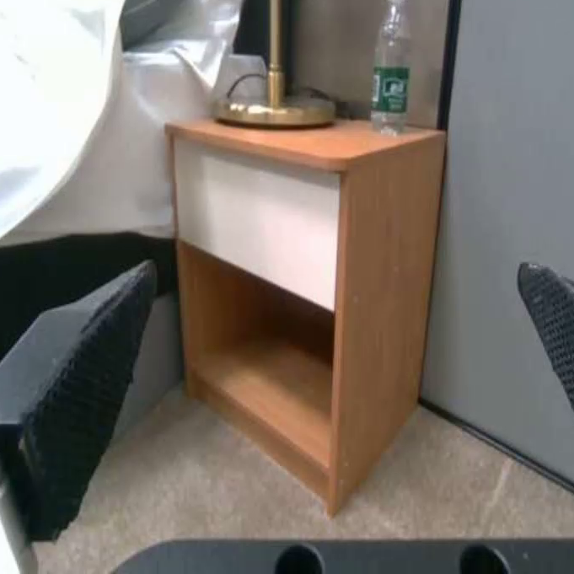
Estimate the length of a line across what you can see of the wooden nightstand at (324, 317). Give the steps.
True span: about 47.6 cm
Opposite edges: (182, 316), (425, 319)
Apparent span = sqrt((425 - 182)^2 + (319 - 316)^2) = 243 px
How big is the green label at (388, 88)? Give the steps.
True span: about 5.2 cm
Opposite edges: (372, 88), (406, 90)
Apparent span = sqrt((406 - 372)^2 + (90 - 88)^2) = 34 px
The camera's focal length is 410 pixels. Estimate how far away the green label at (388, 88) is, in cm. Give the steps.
Depth = focal length * true span / apparent span = 410 * 5.2 / 34 = 62.7 cm
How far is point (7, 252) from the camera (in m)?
0.552
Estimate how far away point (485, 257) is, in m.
0.731
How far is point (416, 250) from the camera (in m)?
0.687
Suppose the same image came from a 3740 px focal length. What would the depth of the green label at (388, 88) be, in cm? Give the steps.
Depth = focal length * true span / apparent span = 3740 * 5.2 / 34 = 572.0 cm
